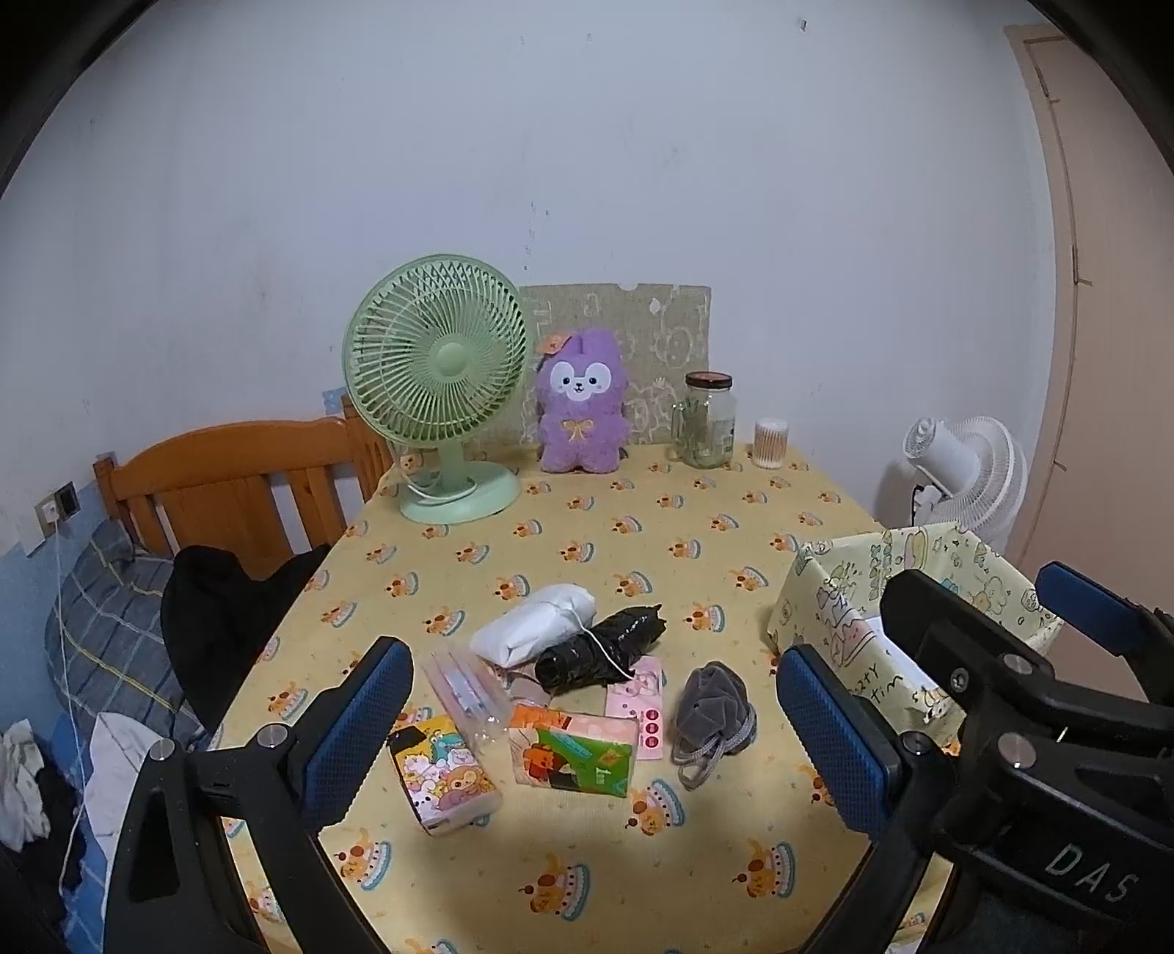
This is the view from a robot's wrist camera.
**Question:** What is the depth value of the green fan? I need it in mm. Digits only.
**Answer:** 415

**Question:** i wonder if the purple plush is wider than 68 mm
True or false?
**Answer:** true

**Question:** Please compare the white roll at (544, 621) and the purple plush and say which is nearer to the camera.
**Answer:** white roll

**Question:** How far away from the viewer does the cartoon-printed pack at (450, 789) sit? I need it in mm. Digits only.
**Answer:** 217

